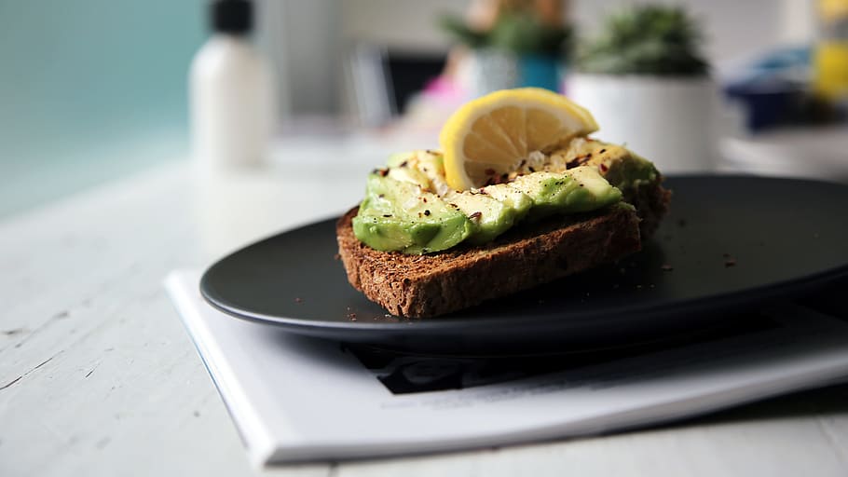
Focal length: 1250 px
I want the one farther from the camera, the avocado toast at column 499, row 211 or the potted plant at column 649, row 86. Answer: the potted plant
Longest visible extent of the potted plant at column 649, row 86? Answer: around 4.3 inches
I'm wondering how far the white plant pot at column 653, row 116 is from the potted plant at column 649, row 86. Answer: around 0.8 inches
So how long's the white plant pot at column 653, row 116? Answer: around 3.9 inches
